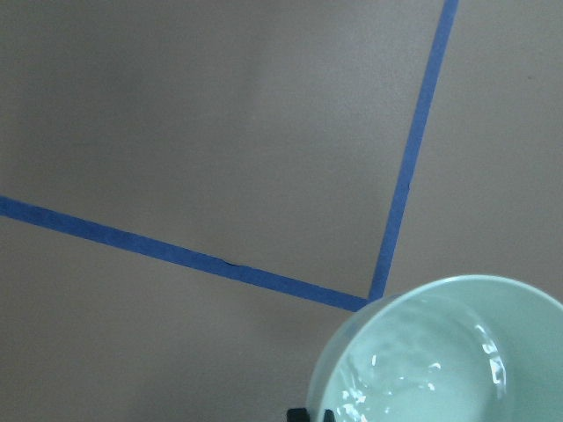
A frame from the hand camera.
Depth estimate for the spot at pixel (x=298, y=229), please. Answer in inches.
Answer:
10.0 inches
how far away is the spot at pixel (x=98, y=295) from the camera in this shot
Answer in inches.
Answer:
9.0 inches
does the spot at pixel (x=192, y=294) sit further than 21 inches away from the lens
Write 1 for yes and 0 for no.
Answer:
0
What depth does the camera see the spot at pixel (x=418, y=278) at (inches)?
Answer:
10.6 inches
What's the depth to the spot at pixel (x=325, y=343) (inches)?
Answer:
10.1 inches
